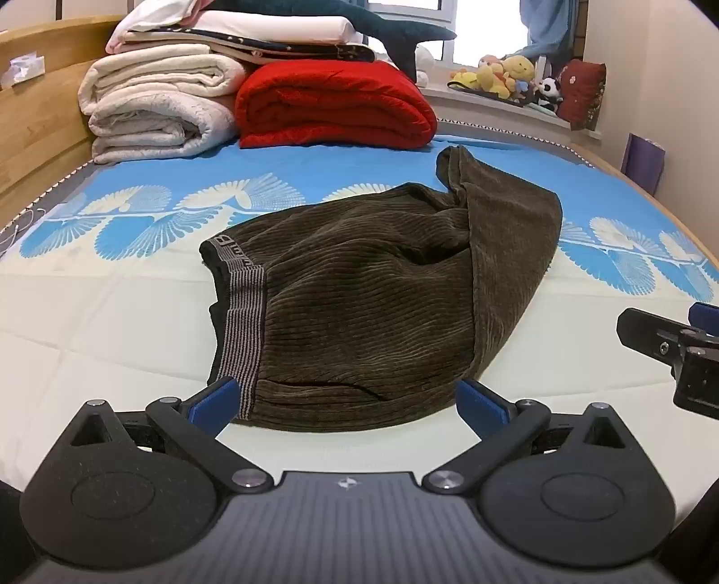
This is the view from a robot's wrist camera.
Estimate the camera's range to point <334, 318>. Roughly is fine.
34 cm
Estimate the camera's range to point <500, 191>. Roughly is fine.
59 cm
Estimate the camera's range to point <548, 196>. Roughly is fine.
60 cm
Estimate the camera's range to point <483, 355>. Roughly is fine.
33 cm
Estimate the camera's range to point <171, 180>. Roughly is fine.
71 cm
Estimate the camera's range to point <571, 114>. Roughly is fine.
117 cm
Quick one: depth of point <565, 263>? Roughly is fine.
50 cm
